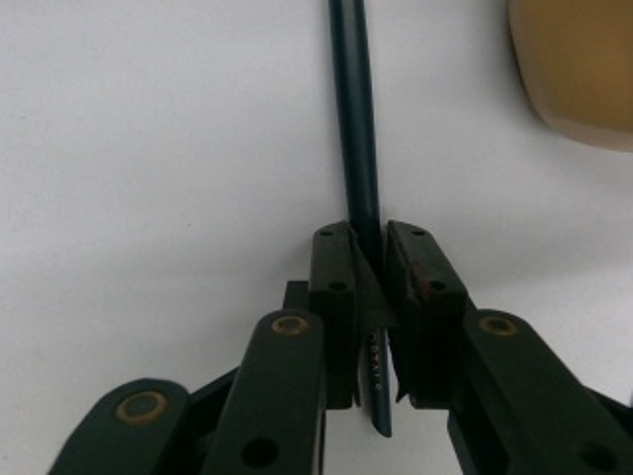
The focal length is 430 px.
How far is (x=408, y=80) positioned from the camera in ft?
0.322

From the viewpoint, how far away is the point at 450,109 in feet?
0.326

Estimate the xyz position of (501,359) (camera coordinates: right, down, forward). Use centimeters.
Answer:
(2.6, 1.7, 6.0)

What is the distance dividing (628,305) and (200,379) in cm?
11.1

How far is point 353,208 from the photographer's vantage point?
0.098 metres

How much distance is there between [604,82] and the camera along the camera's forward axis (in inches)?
2.90

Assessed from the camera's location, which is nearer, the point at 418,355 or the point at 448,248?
the point at 418,355

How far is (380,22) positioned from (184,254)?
0.070 m

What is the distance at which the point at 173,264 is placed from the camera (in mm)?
104

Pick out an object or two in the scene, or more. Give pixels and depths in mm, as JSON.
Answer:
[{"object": "pot", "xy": [630, 68], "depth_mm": 68}, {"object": "thin dark stick", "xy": [355, 119], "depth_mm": 94}]

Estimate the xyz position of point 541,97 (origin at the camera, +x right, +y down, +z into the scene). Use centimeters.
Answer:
(4.7, -2.9, 8.9)

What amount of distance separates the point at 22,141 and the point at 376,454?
11.6cm

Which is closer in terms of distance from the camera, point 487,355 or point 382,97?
point 487,355

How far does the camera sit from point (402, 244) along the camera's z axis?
82 millimetres

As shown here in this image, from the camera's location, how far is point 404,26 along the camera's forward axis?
9.6 cm

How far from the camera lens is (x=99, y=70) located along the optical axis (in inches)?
3.78

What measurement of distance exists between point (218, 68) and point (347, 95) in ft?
0.097
